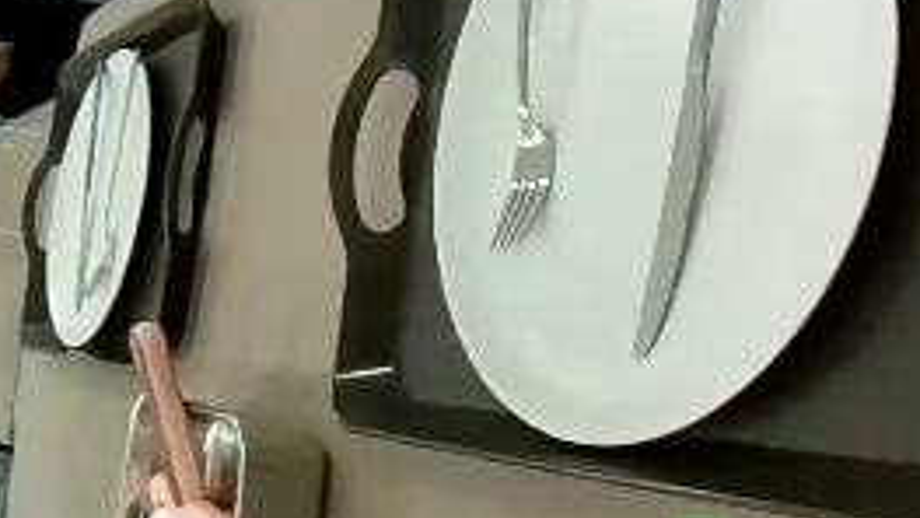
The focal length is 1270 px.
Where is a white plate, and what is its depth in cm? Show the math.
Position in the image: (117, 110)
Endpoints: (74, 345), (123, 52)
Apparent span = sqrt((123 - 74)**2 + (345 - 52)**2) = 297 px
Actual span ~ 25.5 cm
Distance = focal length * actual span / apparent span = 1270 * 25.5 / 297 = 109.0 cm
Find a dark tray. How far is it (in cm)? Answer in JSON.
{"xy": [155, 285], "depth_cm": 95.1}
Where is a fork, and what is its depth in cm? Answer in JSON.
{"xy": [536, 148], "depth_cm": 53.4}
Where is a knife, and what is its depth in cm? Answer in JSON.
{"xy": [690, 138], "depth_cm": 44.5}
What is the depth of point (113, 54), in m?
1.112
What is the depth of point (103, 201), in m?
1.078
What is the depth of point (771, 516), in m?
0.404
